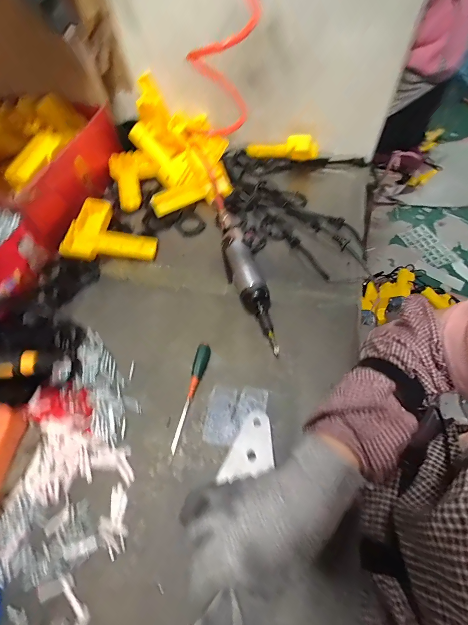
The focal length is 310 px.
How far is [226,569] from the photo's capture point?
23.1cm

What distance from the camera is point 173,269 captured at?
0.505 m

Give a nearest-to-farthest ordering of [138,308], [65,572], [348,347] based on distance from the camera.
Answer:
1. [65,572]
2. [348,347]
3. [138,308]

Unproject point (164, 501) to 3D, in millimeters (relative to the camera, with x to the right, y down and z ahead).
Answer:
(-74, 201, 330)

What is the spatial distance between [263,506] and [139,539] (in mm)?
146

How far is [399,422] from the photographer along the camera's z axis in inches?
10.68

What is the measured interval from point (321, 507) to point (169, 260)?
40.3cm

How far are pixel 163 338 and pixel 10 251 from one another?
256 millimetres

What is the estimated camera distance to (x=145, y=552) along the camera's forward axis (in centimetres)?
30.4

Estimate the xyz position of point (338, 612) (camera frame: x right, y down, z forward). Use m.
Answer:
(0.092, 0.265, 0.274)

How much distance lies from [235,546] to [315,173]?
2.043ft

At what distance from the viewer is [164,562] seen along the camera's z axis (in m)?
0.300

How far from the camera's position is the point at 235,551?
23.6cm

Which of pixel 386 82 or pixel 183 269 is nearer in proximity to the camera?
pixel 183 269

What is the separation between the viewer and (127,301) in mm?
472

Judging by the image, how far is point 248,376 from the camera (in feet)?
1.308

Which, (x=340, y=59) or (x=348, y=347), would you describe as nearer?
(x=348, y=347)

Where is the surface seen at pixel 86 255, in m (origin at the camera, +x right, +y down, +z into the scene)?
(-0.236, -0.091, 0.495)

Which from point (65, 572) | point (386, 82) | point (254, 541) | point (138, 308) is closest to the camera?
point (254, 541)

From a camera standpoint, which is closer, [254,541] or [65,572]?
[254,541]

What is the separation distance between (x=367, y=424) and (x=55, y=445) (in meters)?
0.337

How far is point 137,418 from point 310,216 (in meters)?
0.434

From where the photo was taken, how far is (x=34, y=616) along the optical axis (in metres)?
0.282
